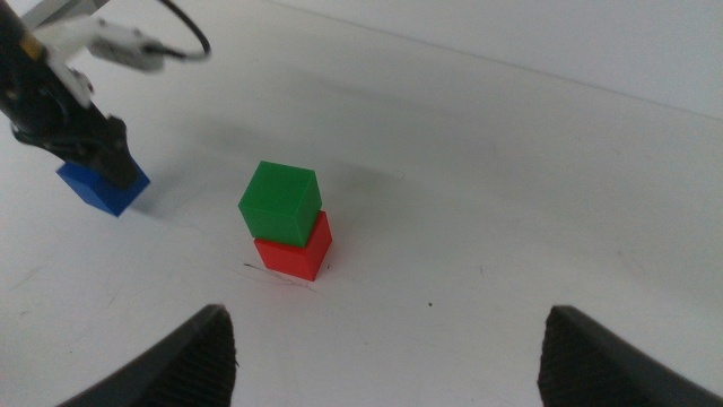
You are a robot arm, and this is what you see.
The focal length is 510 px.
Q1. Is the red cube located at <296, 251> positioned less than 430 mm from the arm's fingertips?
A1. yes

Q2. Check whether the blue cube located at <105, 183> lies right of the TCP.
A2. no

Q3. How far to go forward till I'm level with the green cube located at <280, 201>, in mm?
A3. 285 mm

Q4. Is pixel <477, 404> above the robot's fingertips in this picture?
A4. no

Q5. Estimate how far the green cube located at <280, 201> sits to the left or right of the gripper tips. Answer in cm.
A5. 7 cm to the left

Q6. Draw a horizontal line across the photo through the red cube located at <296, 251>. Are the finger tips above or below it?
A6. below

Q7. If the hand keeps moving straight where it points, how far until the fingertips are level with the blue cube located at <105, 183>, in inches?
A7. 14 in

